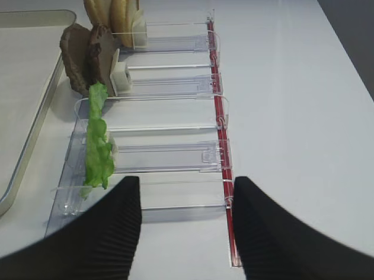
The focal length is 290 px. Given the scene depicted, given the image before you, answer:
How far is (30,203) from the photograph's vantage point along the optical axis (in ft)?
1.023

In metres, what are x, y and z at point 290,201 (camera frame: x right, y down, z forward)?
(0.107, 0.064, 0.304)

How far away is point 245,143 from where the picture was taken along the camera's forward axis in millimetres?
349

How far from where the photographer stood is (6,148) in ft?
1.150

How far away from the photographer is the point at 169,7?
1.745ft

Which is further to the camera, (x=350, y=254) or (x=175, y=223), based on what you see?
(x=175, y=223)

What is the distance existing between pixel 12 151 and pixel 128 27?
22.3 centimetres

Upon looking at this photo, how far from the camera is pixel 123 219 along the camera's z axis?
0.308 feet

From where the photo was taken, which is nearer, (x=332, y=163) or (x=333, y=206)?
(x=333, y=206)

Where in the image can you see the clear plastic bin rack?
[176,154]

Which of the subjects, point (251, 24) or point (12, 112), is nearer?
point (12, 112)

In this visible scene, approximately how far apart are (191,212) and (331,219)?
13.9cm

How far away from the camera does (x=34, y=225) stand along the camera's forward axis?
29.8cm

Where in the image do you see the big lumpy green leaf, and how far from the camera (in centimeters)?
[98, 144], 24.1 centimeters

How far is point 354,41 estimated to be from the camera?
0.508 m

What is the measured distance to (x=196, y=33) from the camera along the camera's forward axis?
48.3 centimetres

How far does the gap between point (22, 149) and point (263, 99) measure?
0.309 m

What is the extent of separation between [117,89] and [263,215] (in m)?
0.332

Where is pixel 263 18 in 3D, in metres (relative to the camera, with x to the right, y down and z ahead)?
(0.134, -0.214, 0.503)
